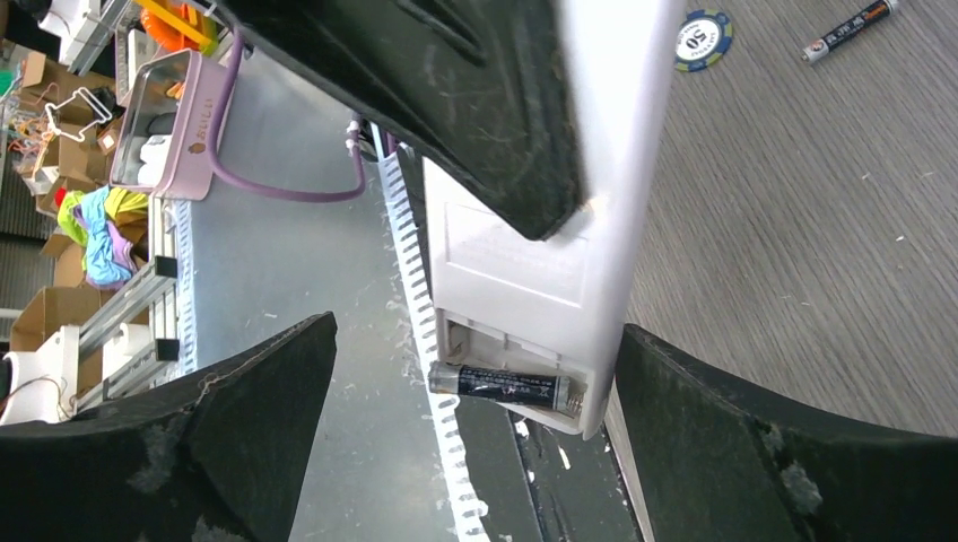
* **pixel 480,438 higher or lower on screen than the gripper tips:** Lower.
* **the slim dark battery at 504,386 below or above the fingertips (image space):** Below.
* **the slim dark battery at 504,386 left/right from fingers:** Right by 1.0 centimeters.
